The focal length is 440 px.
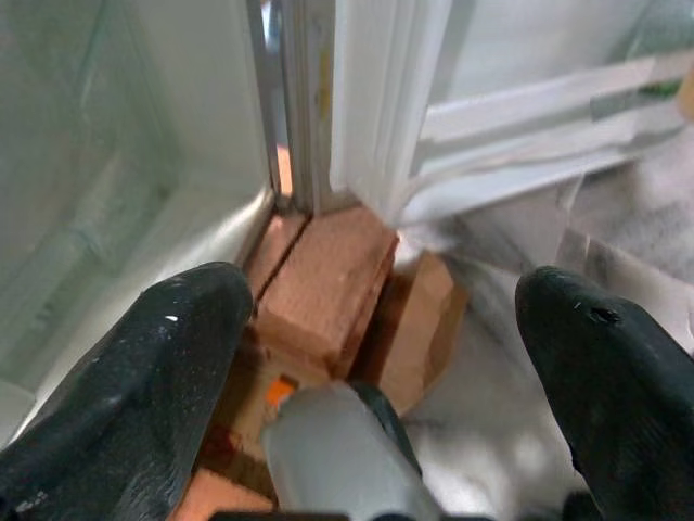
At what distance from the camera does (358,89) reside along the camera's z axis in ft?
1.015

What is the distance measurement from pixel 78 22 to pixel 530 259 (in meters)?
0.712

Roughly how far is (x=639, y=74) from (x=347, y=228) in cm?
31.0

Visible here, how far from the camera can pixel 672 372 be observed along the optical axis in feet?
0.195

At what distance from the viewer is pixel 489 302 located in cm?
71.7

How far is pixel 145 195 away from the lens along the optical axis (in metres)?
0.417

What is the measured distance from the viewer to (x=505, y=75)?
15.90 inches

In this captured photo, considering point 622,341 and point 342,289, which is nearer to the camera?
point 622,341

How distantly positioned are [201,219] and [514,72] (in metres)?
0.331

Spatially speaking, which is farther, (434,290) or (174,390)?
(434,290)

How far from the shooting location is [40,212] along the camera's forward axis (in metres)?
0.306

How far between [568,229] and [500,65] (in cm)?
51.6

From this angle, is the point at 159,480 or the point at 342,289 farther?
the point at 342,289

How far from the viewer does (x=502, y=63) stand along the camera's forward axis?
39.0 centimetres

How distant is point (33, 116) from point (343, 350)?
13.44 inches

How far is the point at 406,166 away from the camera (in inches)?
12.55

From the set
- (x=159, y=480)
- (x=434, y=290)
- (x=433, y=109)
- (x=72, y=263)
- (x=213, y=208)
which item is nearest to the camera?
(x=159, y=480)

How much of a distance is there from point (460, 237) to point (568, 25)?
42.9 cm

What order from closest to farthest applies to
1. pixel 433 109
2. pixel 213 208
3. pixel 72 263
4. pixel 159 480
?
pixel 159 480
pixel 433 109
pixel 72 263
pixel 213 208

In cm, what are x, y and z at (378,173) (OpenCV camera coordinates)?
(2.2, -7.0, 34.7)

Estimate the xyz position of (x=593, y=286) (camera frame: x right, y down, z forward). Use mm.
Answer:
(46, 5, 82)

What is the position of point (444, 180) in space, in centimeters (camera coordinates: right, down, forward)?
(7.9, -6.9, 37.4)

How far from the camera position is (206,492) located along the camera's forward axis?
0.469m
